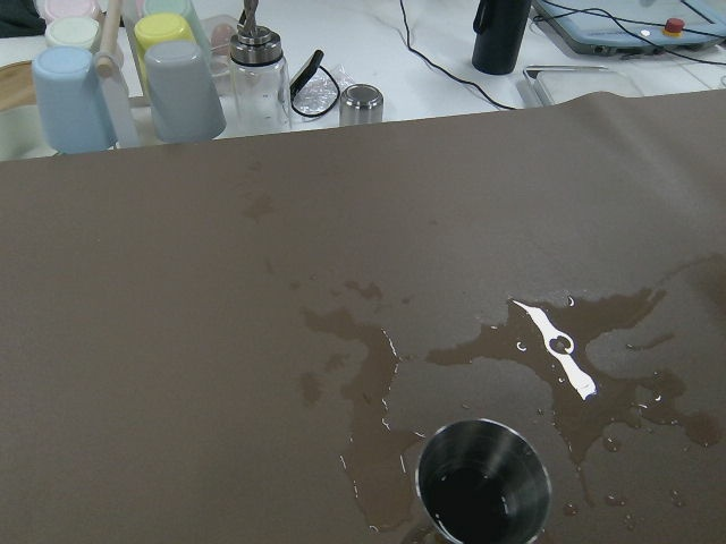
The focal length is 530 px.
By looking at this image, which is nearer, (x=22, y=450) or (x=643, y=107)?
(x=22, y=450)

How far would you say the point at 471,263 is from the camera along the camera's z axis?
41.6 cm

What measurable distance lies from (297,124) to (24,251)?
1.326 feet

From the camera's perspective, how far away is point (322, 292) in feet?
1.279

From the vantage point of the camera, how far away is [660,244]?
44.0 centimetres

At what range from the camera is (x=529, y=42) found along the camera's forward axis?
92.5 cm

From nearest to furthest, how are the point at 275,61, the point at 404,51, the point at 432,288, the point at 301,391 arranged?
the point at 301,391 → the point at 432,288 → the point at 275,61 → the point at 404,51

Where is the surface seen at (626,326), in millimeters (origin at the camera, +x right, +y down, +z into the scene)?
(190, 38, 381)

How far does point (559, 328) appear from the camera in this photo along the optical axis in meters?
0.377

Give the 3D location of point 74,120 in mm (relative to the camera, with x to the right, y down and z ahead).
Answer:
(-277, -148, 503)

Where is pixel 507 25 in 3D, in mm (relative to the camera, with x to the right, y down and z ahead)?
(215, -373, 787)

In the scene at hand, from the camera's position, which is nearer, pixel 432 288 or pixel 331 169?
pixel 432 288

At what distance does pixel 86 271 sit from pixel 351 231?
20.3 centimetres

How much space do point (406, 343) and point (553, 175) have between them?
245 mm

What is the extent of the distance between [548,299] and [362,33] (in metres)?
0.706

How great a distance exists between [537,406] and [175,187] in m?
0.342

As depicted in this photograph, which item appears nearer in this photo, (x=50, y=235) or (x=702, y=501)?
(x=702, y=501)

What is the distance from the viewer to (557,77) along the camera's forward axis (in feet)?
2.536

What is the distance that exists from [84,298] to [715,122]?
2.104 ft

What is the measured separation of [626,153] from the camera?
0.524m

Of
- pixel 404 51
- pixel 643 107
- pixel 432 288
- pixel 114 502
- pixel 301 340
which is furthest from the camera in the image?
pixel 404 51

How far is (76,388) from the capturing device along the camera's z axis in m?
0.329

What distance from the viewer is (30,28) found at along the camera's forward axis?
34.13 inches
